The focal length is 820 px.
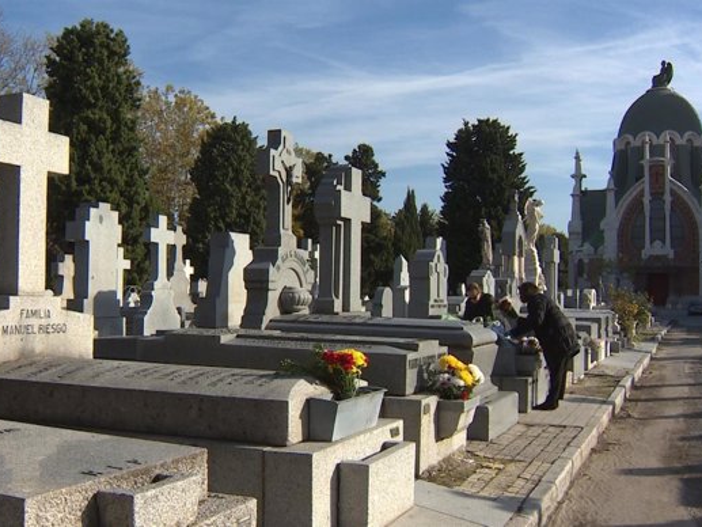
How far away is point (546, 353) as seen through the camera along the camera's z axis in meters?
10.4

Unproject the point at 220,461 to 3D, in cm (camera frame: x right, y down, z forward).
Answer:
(-78, 118, 489)

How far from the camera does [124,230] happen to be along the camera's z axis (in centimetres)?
3060

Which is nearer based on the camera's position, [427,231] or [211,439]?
[211,439]

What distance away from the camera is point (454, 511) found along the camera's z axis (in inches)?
221

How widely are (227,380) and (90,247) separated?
11.2 m

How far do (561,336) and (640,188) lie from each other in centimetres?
6803

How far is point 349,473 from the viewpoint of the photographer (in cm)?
490

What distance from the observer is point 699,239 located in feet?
233

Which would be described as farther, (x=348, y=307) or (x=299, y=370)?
(x=348, y=307)

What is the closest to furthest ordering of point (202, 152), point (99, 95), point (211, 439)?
point (211, 439)
point (99, 95)
point (202, 152)

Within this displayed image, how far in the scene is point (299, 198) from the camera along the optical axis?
45082 millimetres

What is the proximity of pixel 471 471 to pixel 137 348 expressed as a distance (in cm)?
406

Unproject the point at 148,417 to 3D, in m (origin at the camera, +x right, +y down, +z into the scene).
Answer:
(-1.29, 0.98, 5.21)

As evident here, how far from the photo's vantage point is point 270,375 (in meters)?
5.53

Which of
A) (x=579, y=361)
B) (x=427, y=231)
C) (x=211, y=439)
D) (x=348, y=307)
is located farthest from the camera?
(x=427, y=231)

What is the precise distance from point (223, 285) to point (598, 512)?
23.4ft

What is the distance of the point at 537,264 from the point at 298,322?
1598 cm

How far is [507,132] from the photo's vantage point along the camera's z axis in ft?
170

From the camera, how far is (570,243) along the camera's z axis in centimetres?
7788

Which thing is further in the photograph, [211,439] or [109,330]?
[109,330]

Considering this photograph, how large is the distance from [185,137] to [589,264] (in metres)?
35.2

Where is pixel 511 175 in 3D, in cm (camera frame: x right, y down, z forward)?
(979, -536, 5081)
